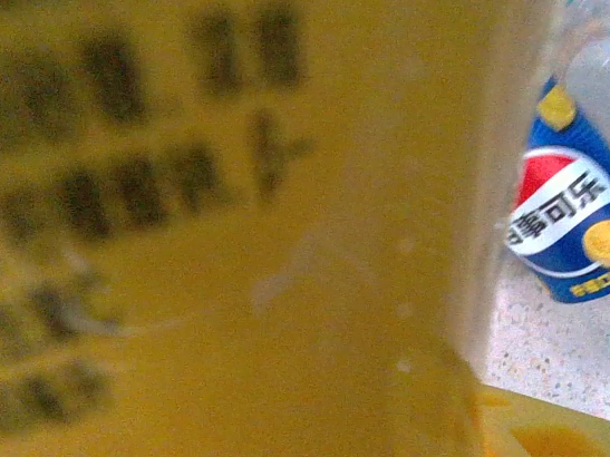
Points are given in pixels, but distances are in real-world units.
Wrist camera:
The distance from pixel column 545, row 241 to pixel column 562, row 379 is 96 mm.
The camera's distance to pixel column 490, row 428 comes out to 66 mm.
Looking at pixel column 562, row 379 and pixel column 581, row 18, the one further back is pixel column 562, row 379.
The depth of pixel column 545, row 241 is 163 mm.
